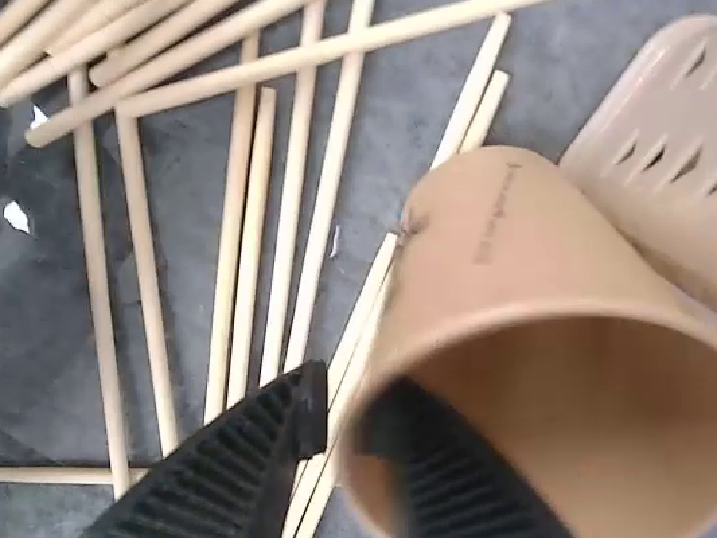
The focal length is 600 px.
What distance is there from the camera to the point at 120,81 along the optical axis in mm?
178

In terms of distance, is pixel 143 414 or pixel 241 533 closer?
pixel 241 533

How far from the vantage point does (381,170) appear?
0.19m

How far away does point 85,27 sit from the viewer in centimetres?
17.5

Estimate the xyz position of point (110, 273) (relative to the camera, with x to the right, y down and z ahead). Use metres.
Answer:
(-0.082, 0.002, 0.204)

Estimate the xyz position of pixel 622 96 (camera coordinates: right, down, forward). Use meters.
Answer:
(0.077, -0.051, 0.177)

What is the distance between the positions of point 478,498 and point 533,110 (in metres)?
0.13

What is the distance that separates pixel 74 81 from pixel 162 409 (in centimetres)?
10.6

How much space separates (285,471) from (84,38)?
138 mm

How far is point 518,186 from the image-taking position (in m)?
0.14

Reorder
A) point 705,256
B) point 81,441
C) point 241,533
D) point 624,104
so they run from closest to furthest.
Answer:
point 241,533
point 705,256
point 624,104
point 81,441

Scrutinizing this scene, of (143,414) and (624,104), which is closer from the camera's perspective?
(624,104)

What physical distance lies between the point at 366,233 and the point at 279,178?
0.108 feet

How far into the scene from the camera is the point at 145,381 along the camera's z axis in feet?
0.70

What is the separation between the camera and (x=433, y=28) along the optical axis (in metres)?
0.18

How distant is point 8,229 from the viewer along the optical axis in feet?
0.66

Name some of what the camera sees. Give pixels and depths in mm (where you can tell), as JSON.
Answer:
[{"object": "basket", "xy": [700, 137], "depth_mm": 129}, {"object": "paper cup", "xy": [552, 351]}]

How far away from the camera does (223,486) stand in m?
0.09
